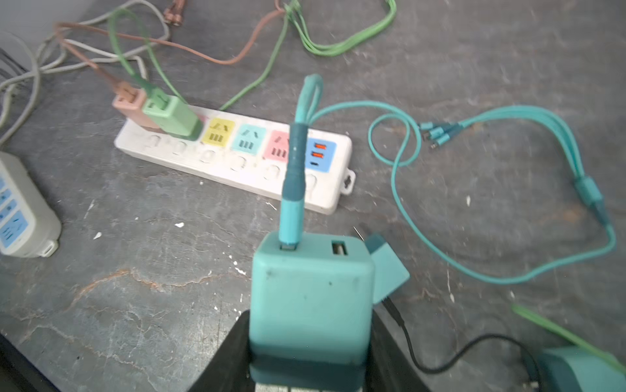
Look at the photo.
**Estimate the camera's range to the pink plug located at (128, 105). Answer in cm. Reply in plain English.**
Roughly 23.7 cm.

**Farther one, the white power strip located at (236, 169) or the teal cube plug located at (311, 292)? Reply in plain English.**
The white power strip is further.

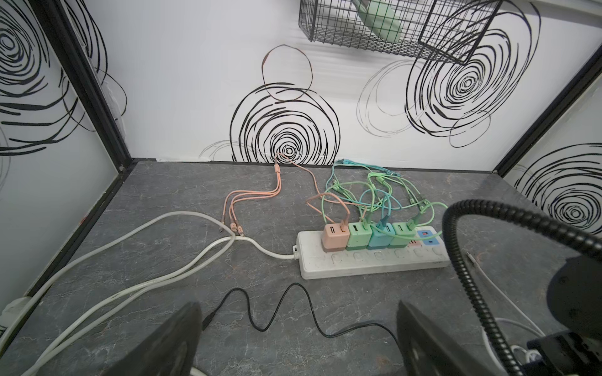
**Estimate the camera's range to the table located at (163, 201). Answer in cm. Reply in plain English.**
Roughly 44.7 cm.

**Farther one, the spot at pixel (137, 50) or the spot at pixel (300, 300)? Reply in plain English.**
The spot at pixel (137, 50) is further.

